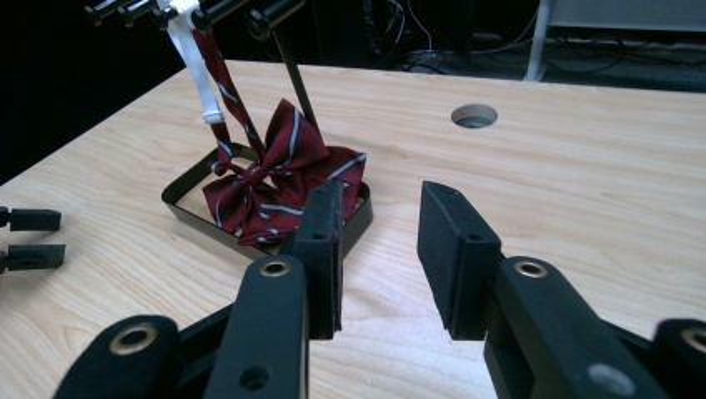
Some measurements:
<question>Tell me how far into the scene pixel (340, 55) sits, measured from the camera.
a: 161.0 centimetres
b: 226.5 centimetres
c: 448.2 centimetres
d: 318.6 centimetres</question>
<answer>a: 161.0 centimetres</answer>
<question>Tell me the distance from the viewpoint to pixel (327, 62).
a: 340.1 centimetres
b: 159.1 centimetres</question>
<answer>b: 159.1 centimetres</answer>
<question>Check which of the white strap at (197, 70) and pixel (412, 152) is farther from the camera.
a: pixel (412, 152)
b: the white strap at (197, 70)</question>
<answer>a: pixel (412, 152)</answer>
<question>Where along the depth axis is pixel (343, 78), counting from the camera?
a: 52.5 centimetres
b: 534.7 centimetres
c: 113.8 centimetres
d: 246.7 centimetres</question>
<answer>a: 52.5 centimetres</answer>
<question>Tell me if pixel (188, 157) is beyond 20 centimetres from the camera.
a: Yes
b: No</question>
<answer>a: Yes</answer>
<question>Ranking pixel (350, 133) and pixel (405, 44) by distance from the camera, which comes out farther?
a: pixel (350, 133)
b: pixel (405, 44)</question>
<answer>b: pixel (405, 44)</answer>
